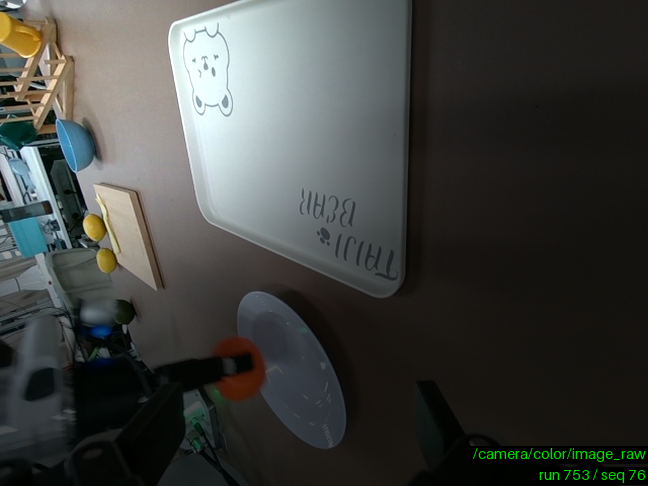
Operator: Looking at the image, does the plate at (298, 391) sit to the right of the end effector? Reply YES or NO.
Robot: NO
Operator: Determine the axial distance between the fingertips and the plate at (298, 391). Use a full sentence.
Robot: The forward offset of the plate at (298, 391) from the gripper's fingertips along the approach axis is 36.0 cm.
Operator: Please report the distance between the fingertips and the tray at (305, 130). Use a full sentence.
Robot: The separation between the fingertips and the tray at (305, 130) measures 27.7 cm.
